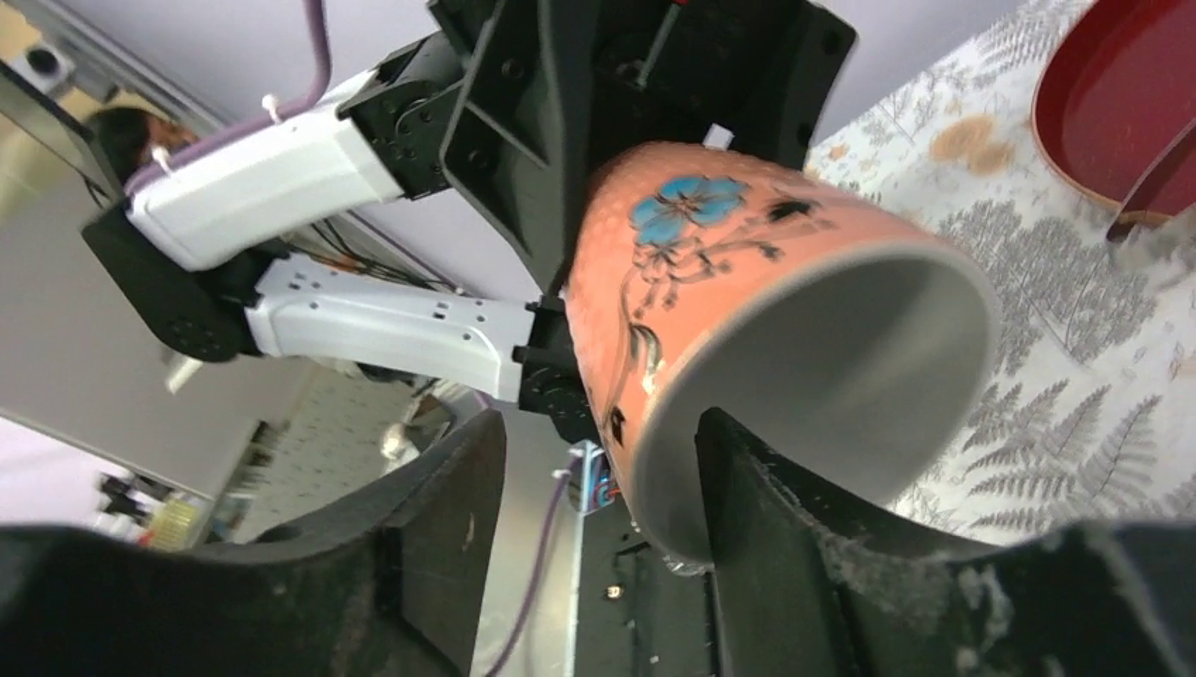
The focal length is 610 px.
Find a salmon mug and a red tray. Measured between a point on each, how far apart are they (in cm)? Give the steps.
Salmon mug: at (696, 281), depth ≈ 10.5 cm
Red tray: at (1114, 98), depth ≈ 38.5 cm
Gap across the image ≈ 34.3 cm
Depth gap = 38.5 - 10.5 = 28.0 cm
Total distance = √(gap across the image² + depth gap²) = √(34.3² + 28.0²) = 44.3 cm
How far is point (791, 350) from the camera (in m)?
0.152
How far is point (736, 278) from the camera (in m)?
0.100
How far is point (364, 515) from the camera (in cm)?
8.1
